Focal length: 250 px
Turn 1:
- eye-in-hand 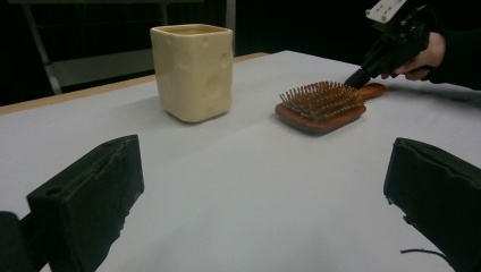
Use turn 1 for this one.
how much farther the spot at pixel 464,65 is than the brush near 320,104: 6.8cm
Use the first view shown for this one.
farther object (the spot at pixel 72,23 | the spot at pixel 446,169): the spot at pixel 72,23
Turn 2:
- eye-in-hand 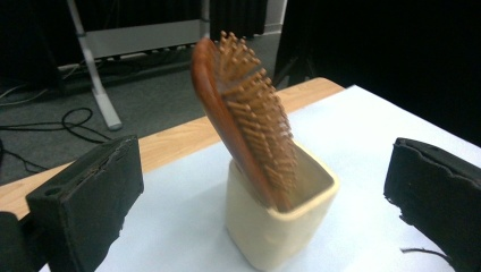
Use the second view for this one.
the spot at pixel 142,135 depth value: 132.8cm
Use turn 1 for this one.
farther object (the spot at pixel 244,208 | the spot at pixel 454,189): the spot at pixel 244,208
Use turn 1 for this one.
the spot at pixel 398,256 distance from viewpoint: 17.0cm
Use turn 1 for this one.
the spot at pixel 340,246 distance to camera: 17.6cm
